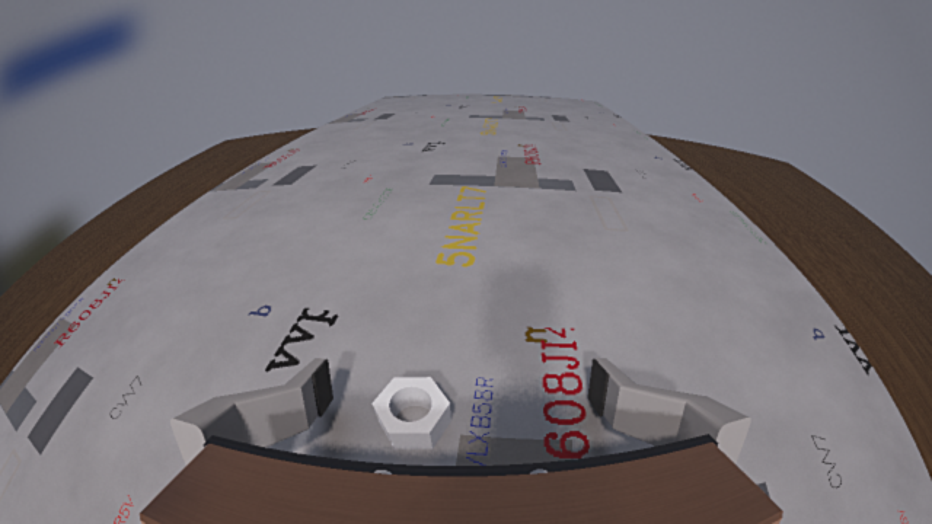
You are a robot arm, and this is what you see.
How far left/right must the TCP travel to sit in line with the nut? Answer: That's 0.021 m left.
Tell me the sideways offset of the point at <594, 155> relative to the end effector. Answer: Approximately 0.178 m right.
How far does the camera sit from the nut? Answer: Roughly 0.137 m.
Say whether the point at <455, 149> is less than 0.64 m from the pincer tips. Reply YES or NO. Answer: YES
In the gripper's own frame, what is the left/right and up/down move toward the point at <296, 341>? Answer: Correction is 0.086 m left and 0.003 m up.
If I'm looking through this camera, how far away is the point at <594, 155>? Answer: Looks like 0.441 m.
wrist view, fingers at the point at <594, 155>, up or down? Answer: It's up.
